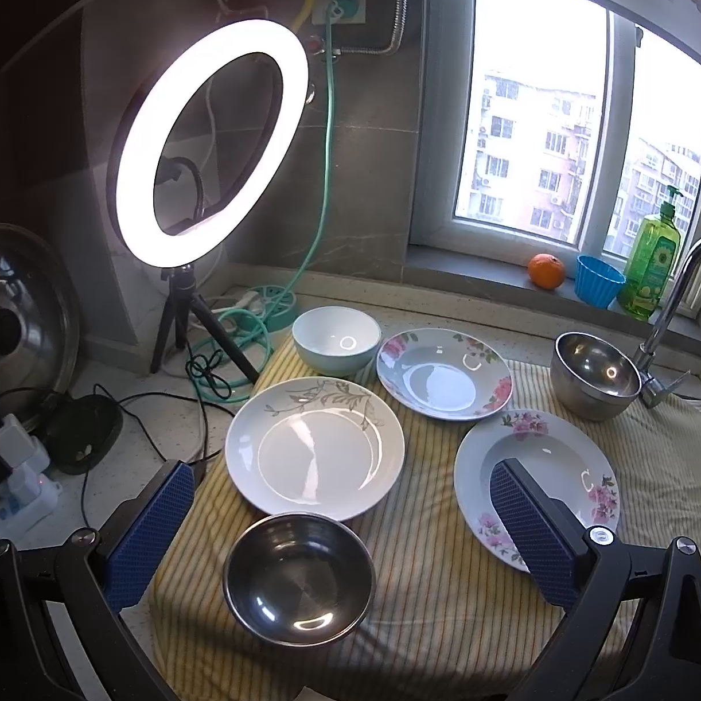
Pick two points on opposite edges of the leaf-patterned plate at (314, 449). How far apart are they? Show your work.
Physical size ≈ 18.2 cm
Edges: (225, 440), (405, 454)
Size in pixels = √((405 − 225)² + (454 − 440)²) = 181 px
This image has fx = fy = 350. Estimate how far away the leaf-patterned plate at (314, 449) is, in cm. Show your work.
Distance from the camera = focal length × physical size ÷ size in pixels = 350 × 18.2 ÷ 181 = 35.2 cm
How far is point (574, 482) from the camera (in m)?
0.32
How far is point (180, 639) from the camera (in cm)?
21.3
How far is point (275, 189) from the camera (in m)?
0.58
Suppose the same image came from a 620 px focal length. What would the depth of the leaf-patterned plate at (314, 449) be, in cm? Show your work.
Distance from the camera = focal length × physical size ÷ size in pixels = 620 × 18.2 ÷ 181 = 62.3 cm
